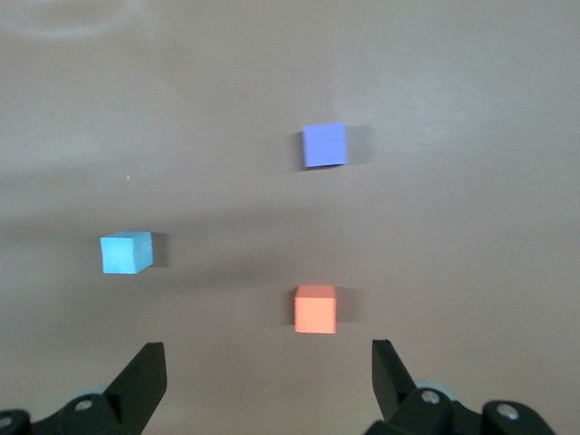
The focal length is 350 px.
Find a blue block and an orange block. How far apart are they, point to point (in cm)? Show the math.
Blue block: pixel (128, 249), depth ≈ 57.6 cm
Orange block: pixel (314, 301), depth ≈ 56.1 cm
Difference in the image plane ≈ 31.7 cm
Depth difference = 57.6 - 56.1 = 1.5 cm
Distance = sqrt(difference in the image plane^2 + depth difference^2) = sqrt(31.7^2 + 1.5^2) = 31.7 cm
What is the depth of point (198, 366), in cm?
67.1
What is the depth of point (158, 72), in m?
0.59
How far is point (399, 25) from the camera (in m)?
0.53
